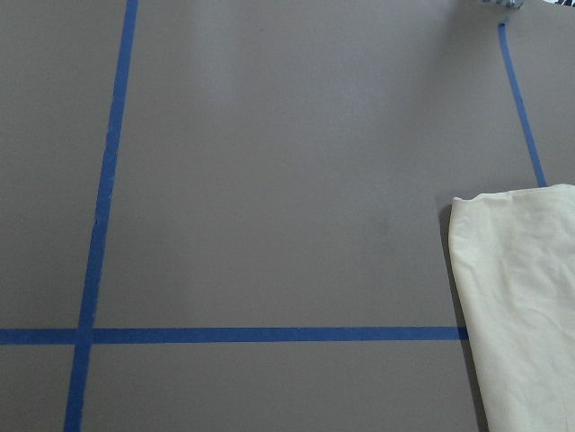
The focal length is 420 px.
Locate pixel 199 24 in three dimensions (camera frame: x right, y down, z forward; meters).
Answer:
(-0.082, -0.179, 0.387)

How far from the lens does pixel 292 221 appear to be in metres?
0.336

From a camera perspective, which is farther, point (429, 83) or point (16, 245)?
point (429, 83)

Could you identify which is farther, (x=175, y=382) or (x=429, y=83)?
(x=429, y=83)

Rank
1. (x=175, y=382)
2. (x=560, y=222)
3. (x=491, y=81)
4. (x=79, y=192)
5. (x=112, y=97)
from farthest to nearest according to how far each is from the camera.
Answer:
(x=491, y=81) → (x=560, y=222) → (x=112, y=97) → (x=79, y=192) → (x=175, y=382)

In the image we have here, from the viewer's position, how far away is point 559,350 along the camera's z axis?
1.101 feet

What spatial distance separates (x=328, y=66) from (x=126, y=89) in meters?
0.186

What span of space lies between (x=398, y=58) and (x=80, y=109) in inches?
11.94

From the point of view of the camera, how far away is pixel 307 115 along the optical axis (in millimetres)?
377

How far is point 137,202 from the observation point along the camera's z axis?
31.4 centimetres

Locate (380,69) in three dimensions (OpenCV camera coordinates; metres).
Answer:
(0.092, -0.148, 0.416)

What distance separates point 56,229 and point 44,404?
0.373 feet

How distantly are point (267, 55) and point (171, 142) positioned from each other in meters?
0.130

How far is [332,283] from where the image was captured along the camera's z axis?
12.78 inches

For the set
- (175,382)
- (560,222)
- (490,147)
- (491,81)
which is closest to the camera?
(175,382)

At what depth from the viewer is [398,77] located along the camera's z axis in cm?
41.8

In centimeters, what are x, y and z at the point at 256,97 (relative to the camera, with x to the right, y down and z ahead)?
(-2.8, -10.7, 37.2)

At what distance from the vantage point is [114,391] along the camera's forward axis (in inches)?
10.47

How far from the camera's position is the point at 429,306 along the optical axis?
0.336 meters

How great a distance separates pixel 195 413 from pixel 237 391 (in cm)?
3.0

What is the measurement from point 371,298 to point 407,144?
0.501ft

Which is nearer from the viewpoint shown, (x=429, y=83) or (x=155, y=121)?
(x=155, y=121)

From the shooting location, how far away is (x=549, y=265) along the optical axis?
0.370m
